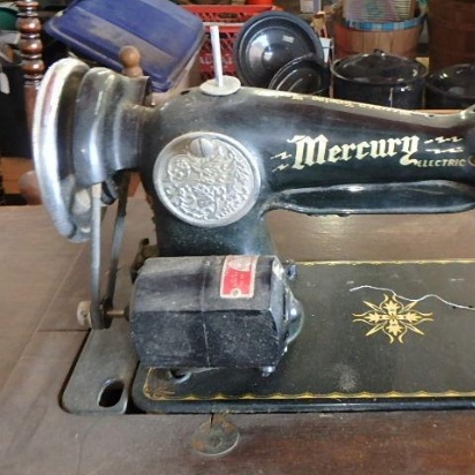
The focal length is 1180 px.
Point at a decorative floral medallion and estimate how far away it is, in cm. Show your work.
Location: (206, 179)
Edges: (155, 164), (256, 195)
Span in pixels = sqrt((256 - 155)^2 + (195 - 164)^2) = 106 px
Real span ≈ 6.9 cm
Distance = focal length * real span / span in pixels = 1180 * 6.9 / 106 = 76.8 cm
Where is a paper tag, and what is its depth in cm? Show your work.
Location: (238, 277)
Edges: (232, 298), (244, 256)
Span in pixels = sqrt((244 - 232)^2 + (298 - 256)^2) = 44 px
Real span ≈ 2.8 cm
Distance = focal length * real span / span in pixels = 1180 * 2.8 / 44 = 75.1 cm
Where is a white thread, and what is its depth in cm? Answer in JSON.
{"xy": [417, 300], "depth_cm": 84.0}
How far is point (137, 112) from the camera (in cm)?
77.1
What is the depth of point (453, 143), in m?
0.772
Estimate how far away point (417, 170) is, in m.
0.778
